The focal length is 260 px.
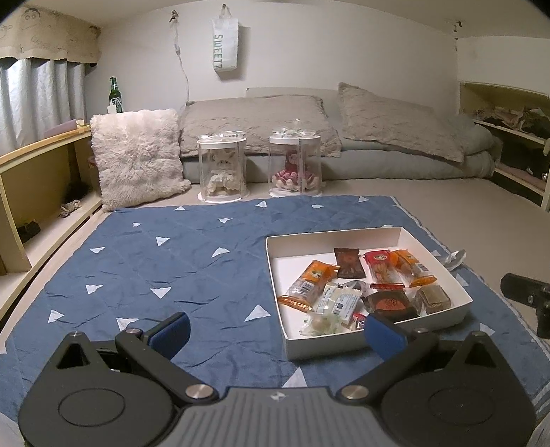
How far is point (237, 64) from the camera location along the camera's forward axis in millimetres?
1219

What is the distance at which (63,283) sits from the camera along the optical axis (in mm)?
423

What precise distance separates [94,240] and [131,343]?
0.68m

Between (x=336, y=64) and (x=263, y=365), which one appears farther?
(x=336, y=64)

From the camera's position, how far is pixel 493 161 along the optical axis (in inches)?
46.55

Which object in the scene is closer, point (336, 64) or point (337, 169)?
point (337, 169)

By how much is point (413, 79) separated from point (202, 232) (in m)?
1.55

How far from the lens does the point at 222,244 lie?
2.055 feet

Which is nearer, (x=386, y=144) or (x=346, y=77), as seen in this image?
(x=386, y=144)

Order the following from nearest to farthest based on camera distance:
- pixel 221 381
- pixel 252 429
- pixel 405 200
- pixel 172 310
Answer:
pixel 252 429 < pixel 221 381 < pixel 172 310 < pixel 405 200

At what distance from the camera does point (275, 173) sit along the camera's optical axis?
99.6cm

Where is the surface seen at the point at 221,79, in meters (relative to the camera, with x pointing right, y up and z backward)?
(-0.283, 0.776, -1.247)

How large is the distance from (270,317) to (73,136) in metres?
0.83

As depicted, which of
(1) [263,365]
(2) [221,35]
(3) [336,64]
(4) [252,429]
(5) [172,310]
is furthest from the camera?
(3) [336,64]

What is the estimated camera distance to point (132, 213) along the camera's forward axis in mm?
767

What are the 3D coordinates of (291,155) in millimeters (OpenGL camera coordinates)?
(60, 255, -964)

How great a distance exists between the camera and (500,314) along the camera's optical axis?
340 mm

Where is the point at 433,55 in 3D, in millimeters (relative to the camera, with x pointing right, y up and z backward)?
(1017, 1145, -1235)

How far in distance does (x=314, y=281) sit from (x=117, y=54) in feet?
5.12

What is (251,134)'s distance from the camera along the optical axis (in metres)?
1.08

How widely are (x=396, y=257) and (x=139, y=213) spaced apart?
0.74 metres

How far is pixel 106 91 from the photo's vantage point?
1.14 meters

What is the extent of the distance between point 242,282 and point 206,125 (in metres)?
0.82
